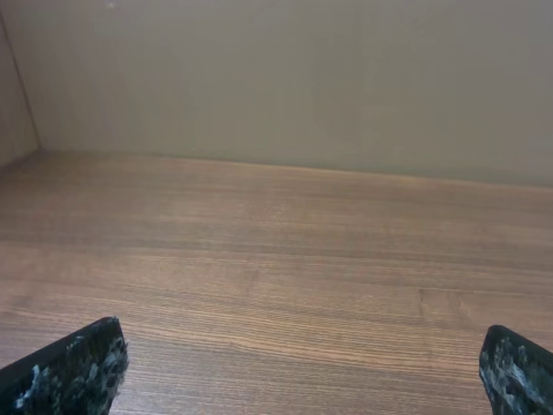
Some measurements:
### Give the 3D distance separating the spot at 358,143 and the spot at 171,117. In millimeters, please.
317 millimeters

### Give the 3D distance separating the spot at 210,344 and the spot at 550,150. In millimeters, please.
578 millimeters

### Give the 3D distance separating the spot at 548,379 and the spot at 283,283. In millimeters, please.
316 millimeters

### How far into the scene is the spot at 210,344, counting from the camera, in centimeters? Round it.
31 centimeters

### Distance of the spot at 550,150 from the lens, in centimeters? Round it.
55 centimeters

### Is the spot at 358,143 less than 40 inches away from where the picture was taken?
yes

